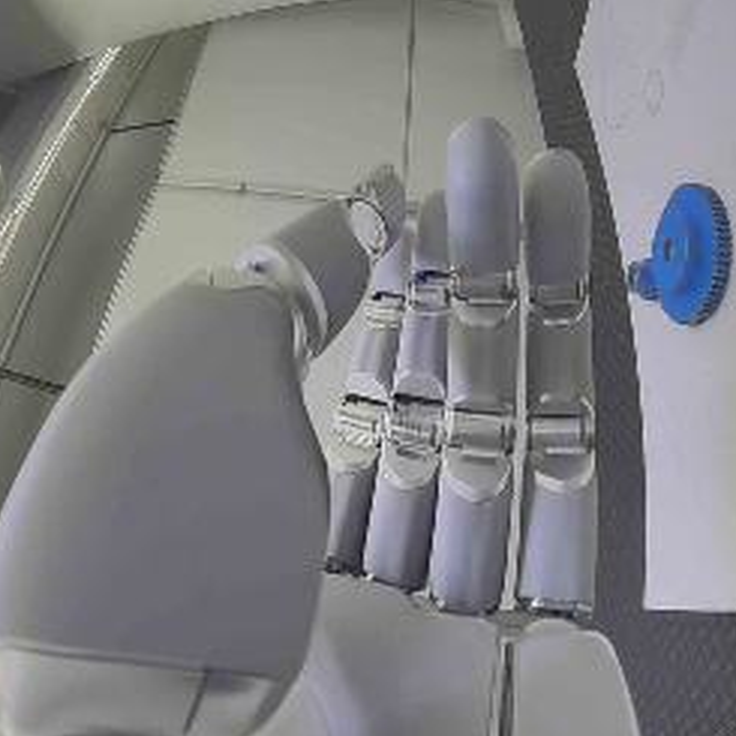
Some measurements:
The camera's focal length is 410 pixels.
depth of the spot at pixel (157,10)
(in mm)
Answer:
1239 mm
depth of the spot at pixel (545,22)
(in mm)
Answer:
422 mm
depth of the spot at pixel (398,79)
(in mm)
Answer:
1493 mm
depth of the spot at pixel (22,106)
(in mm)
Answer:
1284 mm
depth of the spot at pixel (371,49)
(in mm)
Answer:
1536 mm
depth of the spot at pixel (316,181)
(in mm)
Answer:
1393 mm
